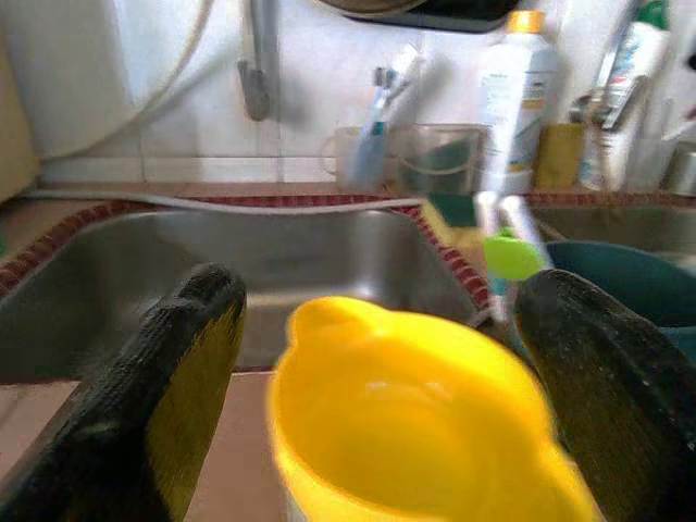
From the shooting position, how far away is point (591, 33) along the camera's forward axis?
1.976 ft

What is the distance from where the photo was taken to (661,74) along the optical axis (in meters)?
0.630

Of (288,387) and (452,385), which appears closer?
(288,387)

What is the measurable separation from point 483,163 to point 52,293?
0.512m

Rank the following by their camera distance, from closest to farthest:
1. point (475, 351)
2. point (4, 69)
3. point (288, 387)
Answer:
point (288, 387)
point (475, 351)
point (4, 69)

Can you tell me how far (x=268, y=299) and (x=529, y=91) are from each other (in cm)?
42.3

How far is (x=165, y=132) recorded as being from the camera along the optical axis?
0.576 metres

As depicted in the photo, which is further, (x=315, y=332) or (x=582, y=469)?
(x=315, y=332)

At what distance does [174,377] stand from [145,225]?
521 millimetres

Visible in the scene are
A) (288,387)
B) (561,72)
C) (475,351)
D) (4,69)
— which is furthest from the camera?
(561,72)

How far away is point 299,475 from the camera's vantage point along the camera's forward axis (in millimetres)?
145

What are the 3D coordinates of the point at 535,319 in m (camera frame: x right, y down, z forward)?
(0.040, 0.013, 0.095)

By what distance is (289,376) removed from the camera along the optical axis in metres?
0.187

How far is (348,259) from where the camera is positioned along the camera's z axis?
1.942ft

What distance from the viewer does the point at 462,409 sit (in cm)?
20.1

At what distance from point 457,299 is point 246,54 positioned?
386 millimetres

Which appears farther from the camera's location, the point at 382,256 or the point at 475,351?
the point at 382,256

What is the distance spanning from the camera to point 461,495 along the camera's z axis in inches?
6.66

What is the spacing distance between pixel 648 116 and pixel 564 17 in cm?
20.6

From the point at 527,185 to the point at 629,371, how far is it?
59.1 cm

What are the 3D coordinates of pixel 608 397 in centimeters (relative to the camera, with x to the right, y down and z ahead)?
(4.1, 2.2, 7.0)

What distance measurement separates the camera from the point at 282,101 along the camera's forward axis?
581 mm

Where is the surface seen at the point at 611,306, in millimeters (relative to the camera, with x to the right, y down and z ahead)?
(47, 9, 79)
